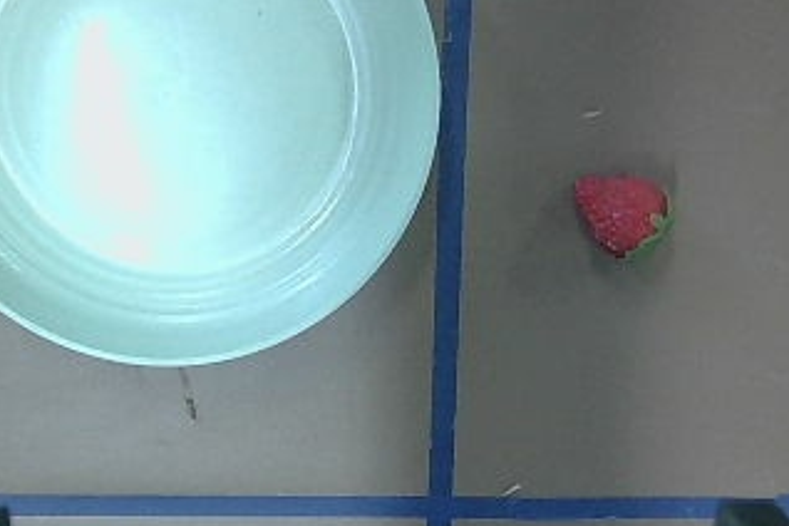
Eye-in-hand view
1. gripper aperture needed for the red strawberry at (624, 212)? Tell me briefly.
The red strawberry at (624, 212) has a width of 3.0 centimetres.
